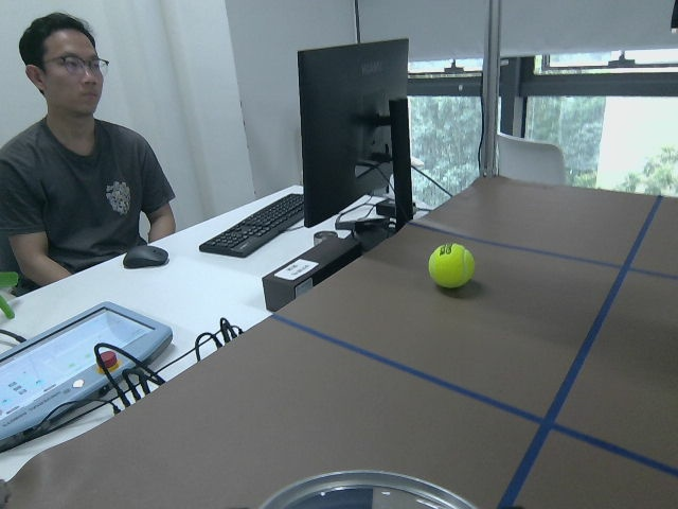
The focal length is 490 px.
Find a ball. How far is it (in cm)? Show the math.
Position in the image: (450, 262)
Opposite edges: (428, 265), (474, 265)
Size in the image = 474 - 428 = 46 px
True size: about 6.8 cm
Distance from the camera = focal length * true size / size in the image = 490 * 6.8 / 46 = 72.4 cm
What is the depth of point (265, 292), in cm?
91.9
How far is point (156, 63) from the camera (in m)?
2.15
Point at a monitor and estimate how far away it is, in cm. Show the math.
Position in the image: (354, 84)
Opposite edges: (353, 45), (356, 199)
Size in the image = sqrt((356 - 353)^2 + (199 - 45)^2) = 154 px
True size: about 31.3 cm
Distance from the camera = focal length * true size / size in the image = 490 * 31.3 / 154 = 99.6 cm
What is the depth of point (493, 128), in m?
1.22
